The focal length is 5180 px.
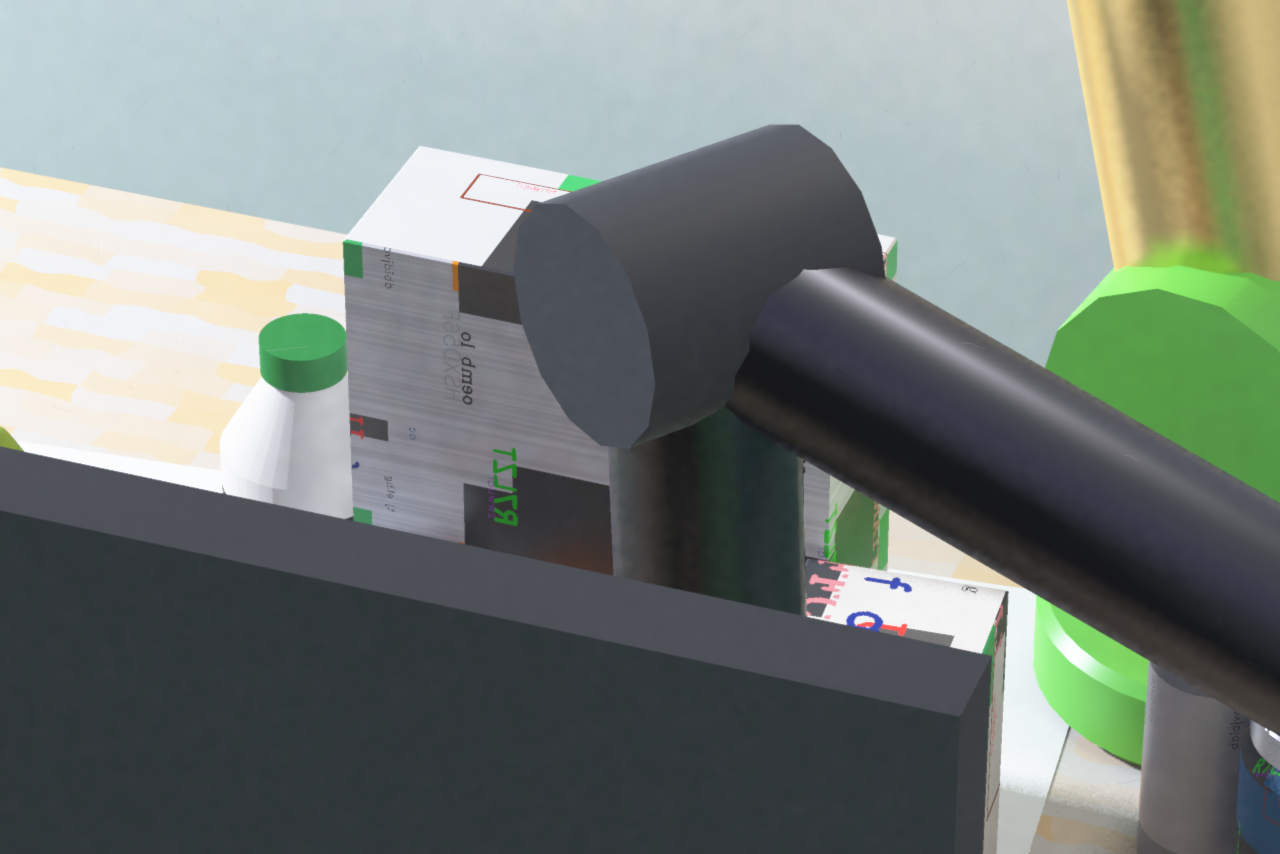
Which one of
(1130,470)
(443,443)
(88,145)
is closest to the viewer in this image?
(1130,470)

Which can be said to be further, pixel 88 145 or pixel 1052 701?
pixel 88 145

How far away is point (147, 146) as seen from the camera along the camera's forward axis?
2.28m

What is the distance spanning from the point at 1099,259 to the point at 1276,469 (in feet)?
1.42

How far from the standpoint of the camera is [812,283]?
55.31 inches

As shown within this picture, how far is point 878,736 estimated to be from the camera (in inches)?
37.40

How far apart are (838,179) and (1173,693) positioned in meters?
0.34

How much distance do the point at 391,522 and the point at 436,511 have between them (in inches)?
0.73

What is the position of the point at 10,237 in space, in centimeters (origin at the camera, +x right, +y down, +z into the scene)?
(-25.3, -7.6, 208.4)

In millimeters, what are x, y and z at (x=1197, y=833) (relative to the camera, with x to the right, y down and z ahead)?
(185, 135, 1720)

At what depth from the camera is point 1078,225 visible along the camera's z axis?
6.983 ft

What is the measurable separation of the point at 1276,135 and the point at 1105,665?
8.11 inches

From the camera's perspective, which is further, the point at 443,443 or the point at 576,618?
the point at 443,443

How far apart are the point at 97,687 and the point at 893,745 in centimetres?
16.5

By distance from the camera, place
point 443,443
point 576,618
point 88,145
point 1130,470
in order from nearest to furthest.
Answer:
point 576,618
point 1130,470
point 443,443
point 88,145

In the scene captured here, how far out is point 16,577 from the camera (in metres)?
1.00

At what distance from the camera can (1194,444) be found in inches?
67.72

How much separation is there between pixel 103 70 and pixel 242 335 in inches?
10.99

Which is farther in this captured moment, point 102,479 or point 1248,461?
point 1248,461

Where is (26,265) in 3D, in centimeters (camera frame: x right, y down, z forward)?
(-24.5, -6.4, 206.6)

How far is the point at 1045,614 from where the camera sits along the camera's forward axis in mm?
1810

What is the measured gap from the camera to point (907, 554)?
74.75 inches

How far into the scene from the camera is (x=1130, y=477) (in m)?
1.39
